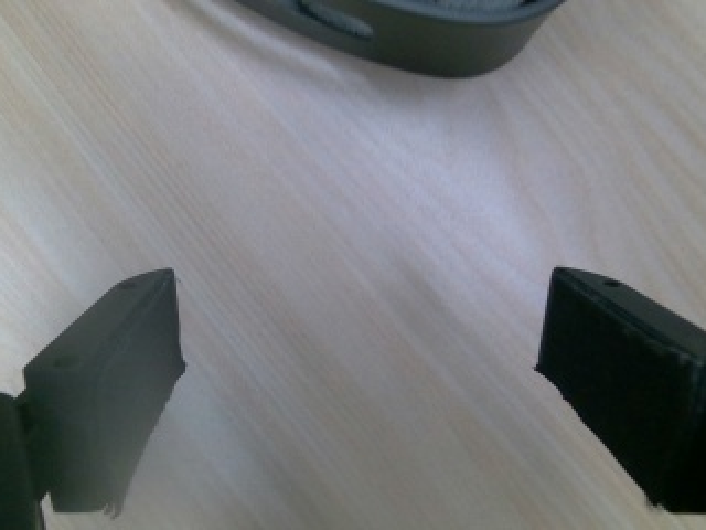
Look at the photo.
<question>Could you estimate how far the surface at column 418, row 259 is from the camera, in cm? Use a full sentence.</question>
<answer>The estimated depth of the surface at column 418, row 259 from the camera is 16.2 centimetres.</answer>
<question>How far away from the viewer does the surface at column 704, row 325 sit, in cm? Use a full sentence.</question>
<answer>The distance between the lens and the surface at column 704, row 325 is 16.7 centimetres.</answer>
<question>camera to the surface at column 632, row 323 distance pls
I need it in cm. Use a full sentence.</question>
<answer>Relative to the camera, the surface at column 632, row 323 sits at a depth of 7.7 centimetres.</answer>
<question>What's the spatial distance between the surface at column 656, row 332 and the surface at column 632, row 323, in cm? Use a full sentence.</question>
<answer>Measured in 3D, the distance from the surface at column 656, row 332 to the surface at column 632, row 323 is 0.4 centimetres.</answer>
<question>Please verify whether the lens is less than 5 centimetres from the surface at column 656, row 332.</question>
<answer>No.</answer>
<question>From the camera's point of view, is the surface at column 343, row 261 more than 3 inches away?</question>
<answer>Yes.</answer>
